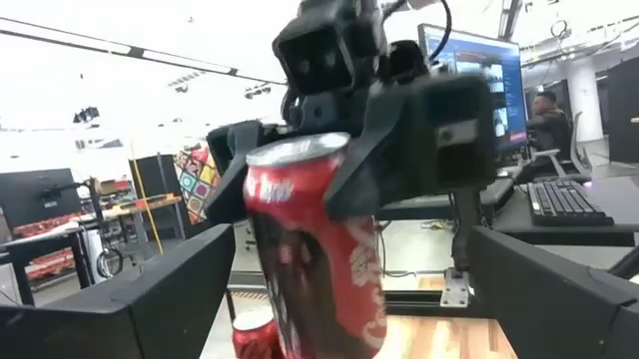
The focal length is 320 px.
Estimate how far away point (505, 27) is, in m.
4.51
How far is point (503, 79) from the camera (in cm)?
115.7
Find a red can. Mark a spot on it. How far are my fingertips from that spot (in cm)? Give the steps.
Where the fingertips would meet: at (352, 239), depth: about 11.0 cm
Red can: at (318, 253), depth: about 14.8 cm
Forward = object depth - fingertip depth = 14.8 - 11.0 = 3.8 cm
Right of the fingertips: about -1.2 cm
Down from the fingertips: about 1.4 cm
Total distance = sqrt(forward^2 + right^2 + down^2) = sqrt(3.8^2 + (-1.2)^2 + 1.4^2) = 4.2 cm
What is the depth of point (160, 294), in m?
0.07
